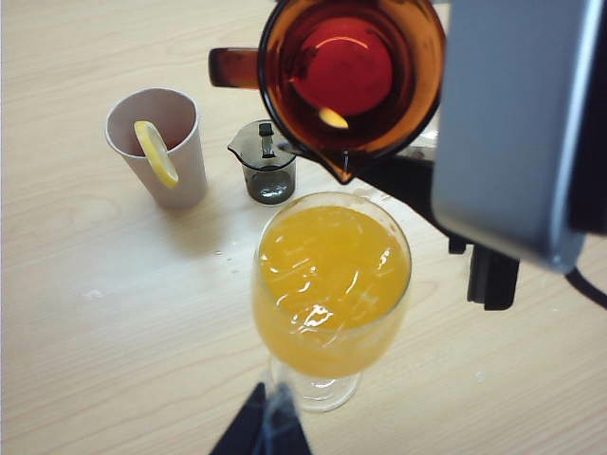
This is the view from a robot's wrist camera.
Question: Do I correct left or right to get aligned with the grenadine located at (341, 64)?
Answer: Should be right.

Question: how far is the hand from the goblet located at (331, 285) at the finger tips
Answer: 7.6 centimetres.

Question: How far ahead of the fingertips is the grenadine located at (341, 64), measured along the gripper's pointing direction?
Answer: 10.0 centimetres along the approach axis.

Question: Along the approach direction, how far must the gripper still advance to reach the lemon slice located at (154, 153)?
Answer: That'd be 22.7 centimetres.

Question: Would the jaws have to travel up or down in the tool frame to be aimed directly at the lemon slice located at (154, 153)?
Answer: It's down.

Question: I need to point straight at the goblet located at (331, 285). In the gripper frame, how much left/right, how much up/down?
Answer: Shift 1.6 centimetres to the right and 2.2 centimetres down.

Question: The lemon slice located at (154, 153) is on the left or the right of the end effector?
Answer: Left, as far as I can tell.

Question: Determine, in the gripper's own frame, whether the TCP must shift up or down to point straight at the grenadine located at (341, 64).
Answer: Move up.

